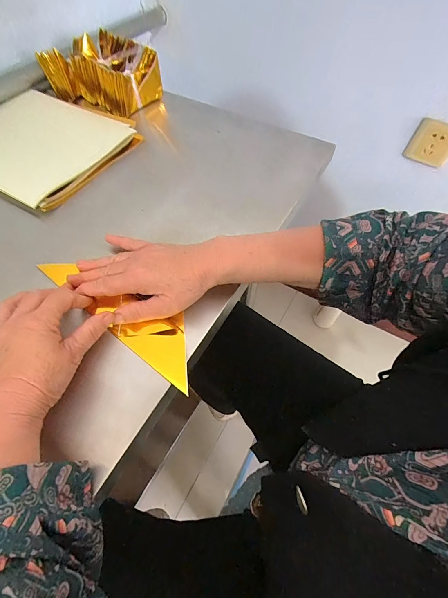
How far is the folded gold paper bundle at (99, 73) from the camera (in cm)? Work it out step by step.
Edges: (35, 54), (162, 91)
Physical size ~ 24.7 cm
Size in pixels = sqrt((162 - 35)**2 + (91 - 54)**2) = 132 px
Focal length ~ 300 px
Depth = focal length * physical size / size in pixels = 300 * 24.7 / 132 = 56.1 cm
